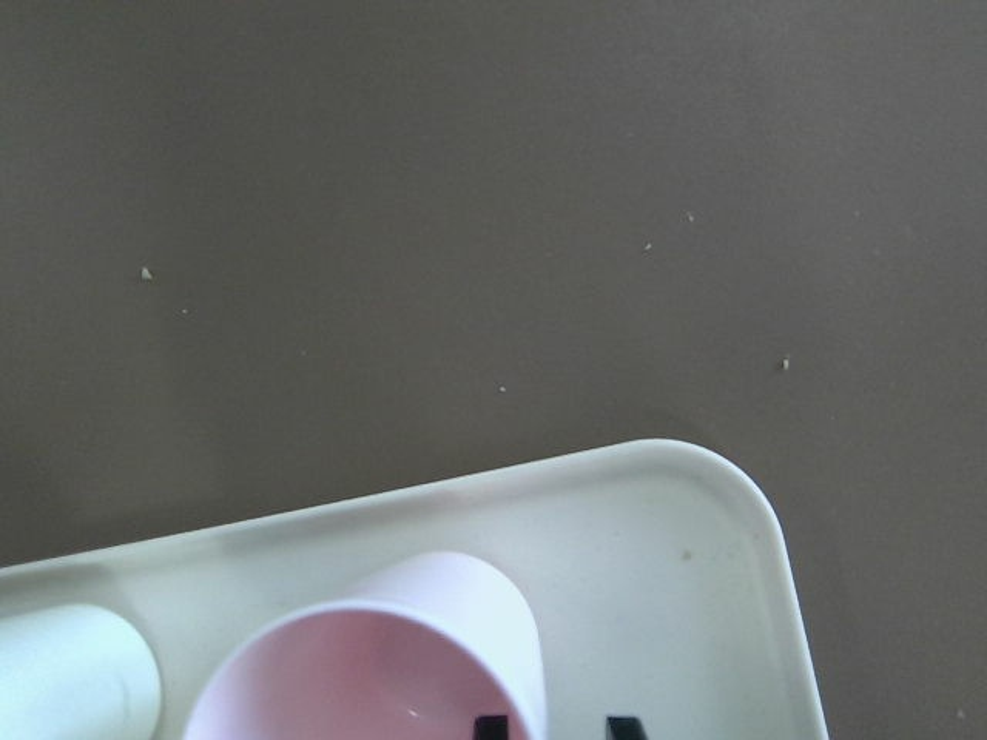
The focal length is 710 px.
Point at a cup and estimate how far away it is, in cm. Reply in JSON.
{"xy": [426, 648], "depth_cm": 21.3}
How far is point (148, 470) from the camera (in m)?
0.24
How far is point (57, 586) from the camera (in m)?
0.24
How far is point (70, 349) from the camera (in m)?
0.25
